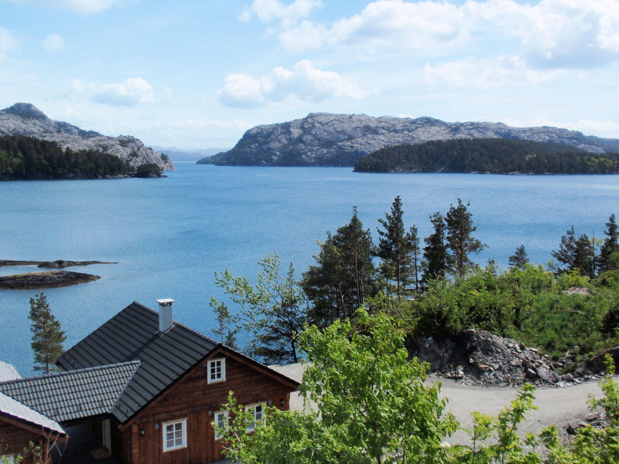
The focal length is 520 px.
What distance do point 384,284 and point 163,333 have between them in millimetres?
25535

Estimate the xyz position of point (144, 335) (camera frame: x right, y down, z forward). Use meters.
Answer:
(-6.04, 3.78, 19.05)

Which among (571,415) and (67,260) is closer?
(571,415)

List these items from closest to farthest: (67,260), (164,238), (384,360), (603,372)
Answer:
(384,360), (603,372), (67,260), (164,238)

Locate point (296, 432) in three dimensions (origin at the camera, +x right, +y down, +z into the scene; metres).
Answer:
(-0.22, 3.35, 8.71)

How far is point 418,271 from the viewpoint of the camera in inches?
2052

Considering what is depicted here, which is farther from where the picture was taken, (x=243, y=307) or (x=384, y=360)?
(x=243, y=307)

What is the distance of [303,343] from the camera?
9.78 m

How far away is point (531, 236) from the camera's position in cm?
7550

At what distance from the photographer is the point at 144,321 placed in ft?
65.0

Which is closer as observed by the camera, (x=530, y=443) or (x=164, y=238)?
(x=530, y=443)

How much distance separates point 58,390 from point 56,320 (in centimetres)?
2136

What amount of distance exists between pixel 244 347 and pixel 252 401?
1840 centimetres

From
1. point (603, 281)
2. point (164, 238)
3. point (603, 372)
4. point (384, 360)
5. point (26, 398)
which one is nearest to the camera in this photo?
point (384, 360)

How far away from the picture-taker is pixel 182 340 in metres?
17.5

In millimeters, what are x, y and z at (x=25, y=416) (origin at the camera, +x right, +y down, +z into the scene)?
(-7573, 4918, 13938)

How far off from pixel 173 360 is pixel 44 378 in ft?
12.3

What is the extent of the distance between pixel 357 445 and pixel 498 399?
1463 cm

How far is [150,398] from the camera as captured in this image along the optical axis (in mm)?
15508

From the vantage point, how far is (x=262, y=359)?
35000 mm

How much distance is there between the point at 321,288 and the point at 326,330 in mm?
28081

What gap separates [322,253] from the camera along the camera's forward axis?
37.9m

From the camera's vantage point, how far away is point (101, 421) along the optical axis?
56.1 ft
